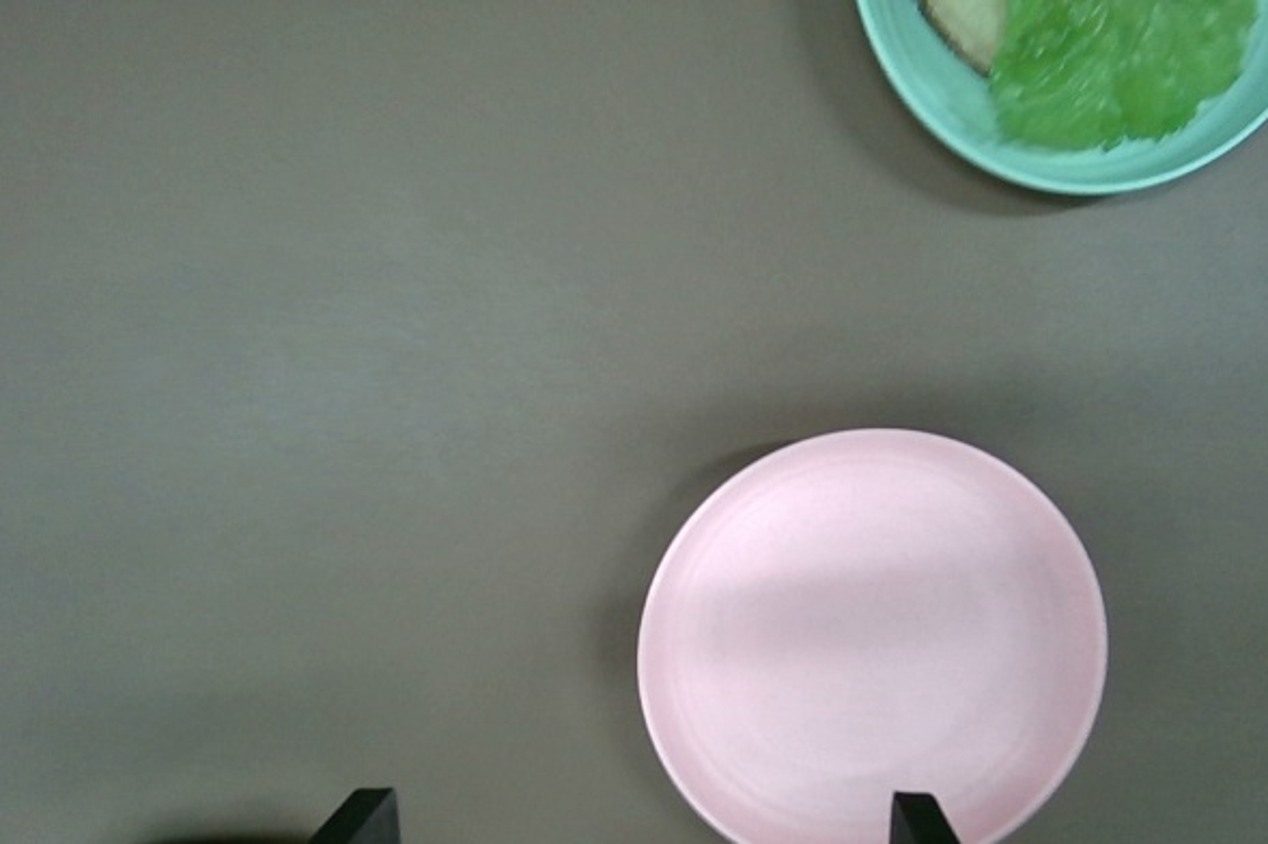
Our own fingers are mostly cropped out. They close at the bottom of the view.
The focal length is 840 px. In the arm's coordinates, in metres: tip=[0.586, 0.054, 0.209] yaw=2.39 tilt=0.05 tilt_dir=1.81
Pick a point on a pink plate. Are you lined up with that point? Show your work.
Pink plate: at (872, 623)
Where the gripper would land: (654, 622)
Error right in the image ≈ 0.099 m
Error up in the image ≈ -0.008 m
Image right, in the arm's axes = (cos(yaw), sin(yaw)) = (cos(2.39), sin(2.39)) = (-0.731, 0.683)
Image up, in the arm's axes = (-sin(yaw), cos(yaw)) = (-0.683, -0.731)
Move = error right × image right + error up × image up = 0.099 × (-0.731, 0.683) + (-0.008) × (-0.683, -0.731) = (-0.067, 0.073) m
Goal = tip + move = (0.586, 0.054) + (-0.067, 0.073) = (0.519, 0.127) m
Distance to move = √((-0.067)² + 0.073²) = 0.099 m
Lined up (within 0.02 m)? 0.099 ≥ 0.02, so no
